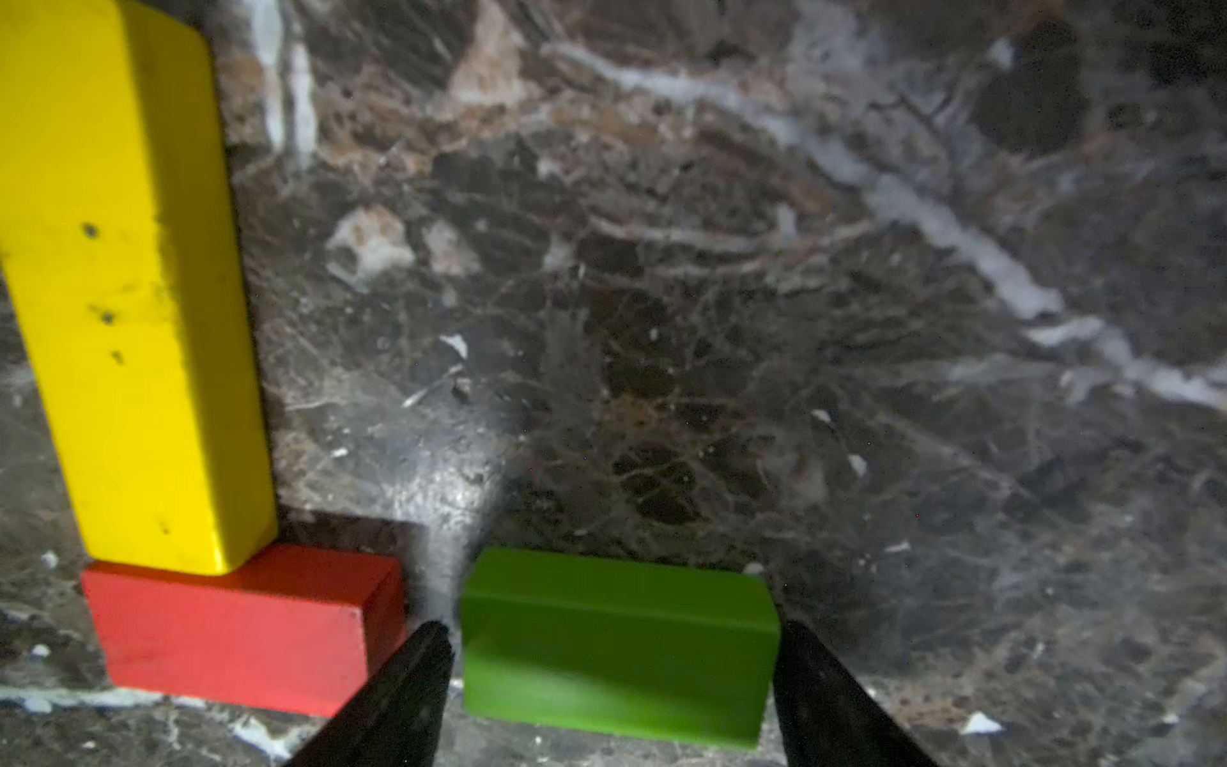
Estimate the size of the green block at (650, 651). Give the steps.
Physical size ~ 5.9 cm
Opposite edges: (460, 631), (774, 665)
Size in pixels = sqrt((774 - 460)**2 + (665 - 631)**2) = 316 px
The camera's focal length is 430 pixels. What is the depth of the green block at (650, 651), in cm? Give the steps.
Depth = focal length * physical size / size in pixels = 430 * 5.9 / 316 = 8.0 cm
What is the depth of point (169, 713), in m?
0.120
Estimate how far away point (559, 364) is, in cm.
8.3
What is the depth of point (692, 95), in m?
0.069
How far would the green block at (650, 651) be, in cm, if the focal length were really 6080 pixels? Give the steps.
Depth = focal length * physical size / size in pixels = 6080 * 5.9 / 316 = 113.5 cm
